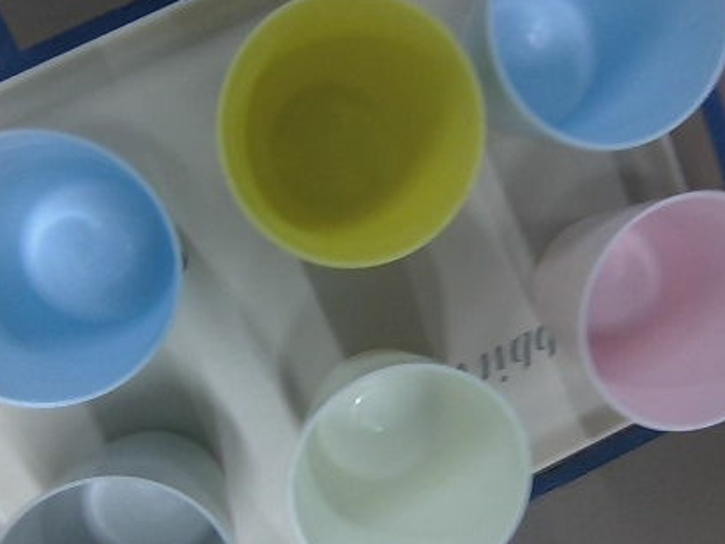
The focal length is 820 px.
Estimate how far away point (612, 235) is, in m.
0.253
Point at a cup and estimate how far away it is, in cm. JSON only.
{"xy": [351, 103], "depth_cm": 28.9}
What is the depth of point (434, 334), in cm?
32.6
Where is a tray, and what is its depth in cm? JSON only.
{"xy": [267, 320], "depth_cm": 31.6}
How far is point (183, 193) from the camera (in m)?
0.301
